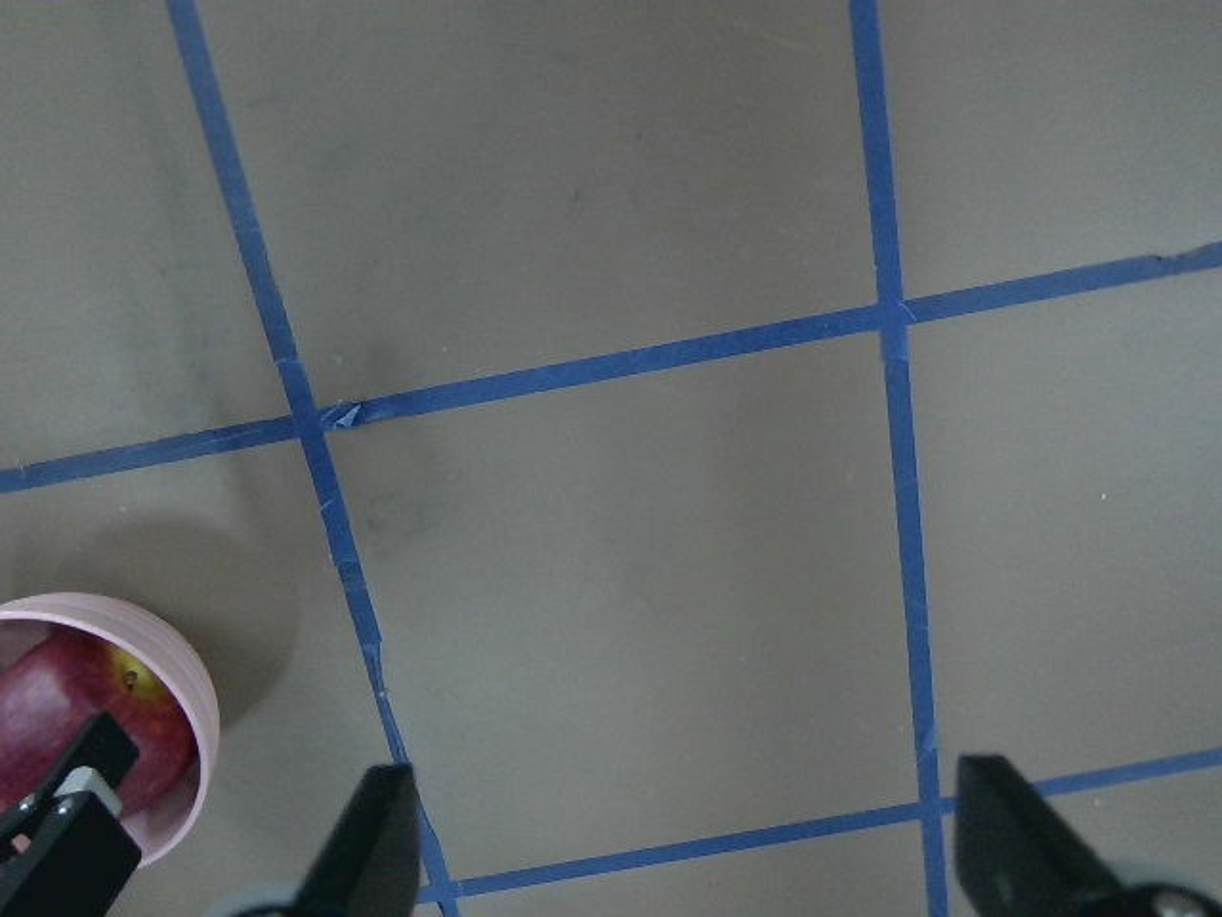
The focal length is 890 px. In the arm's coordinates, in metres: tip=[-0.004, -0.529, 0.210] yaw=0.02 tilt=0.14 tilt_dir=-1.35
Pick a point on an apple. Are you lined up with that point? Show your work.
Apple: pixel (73, 677)
Spot straight below the gripper: (632, 479)
Error right in the image ≈ -0.213 m
Error up in the image ≈ -0.059 m
Image right, in the arm's axes = (cos(yaw), sin(yaw)) = (cos(0.02), sin(0.02)) = (1.000, 0.020)
Image up, in the arm's axes = (-sin(yaw), cos(yaw)) = (-0.020, 1.000)
Move = error right * image right + error up * image up = -0.213 * (1.000, 0.020) + (-0.059) * (-0.020, 1.000) = (-0.212, -0.063) m
Target = tip + move = (-0.004, -0.529) + (-0.212, -0.063) = (-0.216, -0.592) m
Length of the move = sqrt((-0.212)^2 + (-0.063)^2) = 0.221 m
Lined up (within 0.02 m)? 0.221 >= 0.02, so no
